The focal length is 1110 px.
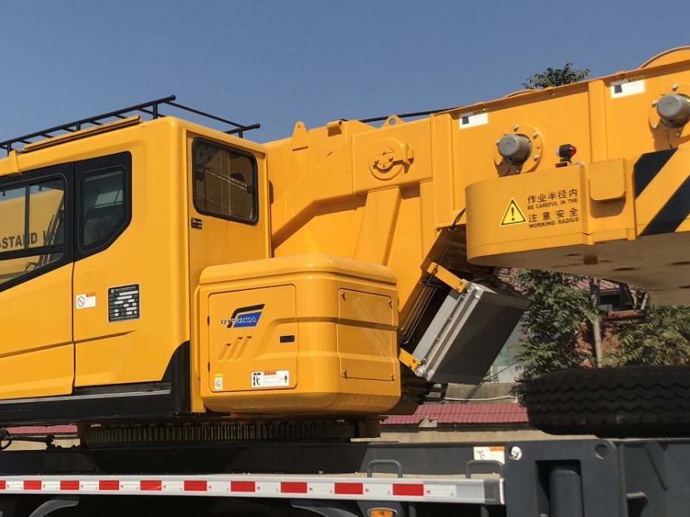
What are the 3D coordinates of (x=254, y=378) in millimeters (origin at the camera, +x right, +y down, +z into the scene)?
(-483, 638, 5892)

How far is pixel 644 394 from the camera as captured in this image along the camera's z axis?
5.54 metres

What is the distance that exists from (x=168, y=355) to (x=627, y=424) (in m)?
2.46

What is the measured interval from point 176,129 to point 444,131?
155cm

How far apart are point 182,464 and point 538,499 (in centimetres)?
260

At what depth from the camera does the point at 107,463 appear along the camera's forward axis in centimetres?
698

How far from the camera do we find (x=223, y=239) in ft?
21.8

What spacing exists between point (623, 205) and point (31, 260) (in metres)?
3.62

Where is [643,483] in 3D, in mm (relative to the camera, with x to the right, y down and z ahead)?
(1314, 1003, 5051)

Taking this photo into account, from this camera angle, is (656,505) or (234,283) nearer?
(656,505)

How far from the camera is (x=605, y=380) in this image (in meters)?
5.65

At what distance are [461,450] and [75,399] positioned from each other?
2.40 metres

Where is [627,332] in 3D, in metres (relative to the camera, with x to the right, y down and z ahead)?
(4.18, 1.12, 17.18)

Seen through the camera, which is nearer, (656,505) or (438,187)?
(656,505)

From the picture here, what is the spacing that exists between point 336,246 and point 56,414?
200cm

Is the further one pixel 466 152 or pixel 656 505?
pixel 466 152

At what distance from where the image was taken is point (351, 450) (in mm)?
5927

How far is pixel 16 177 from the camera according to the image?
23.8 ft

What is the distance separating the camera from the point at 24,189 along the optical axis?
719 centimetres

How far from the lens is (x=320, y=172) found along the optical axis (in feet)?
22.8

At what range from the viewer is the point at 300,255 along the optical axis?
6.04 metres
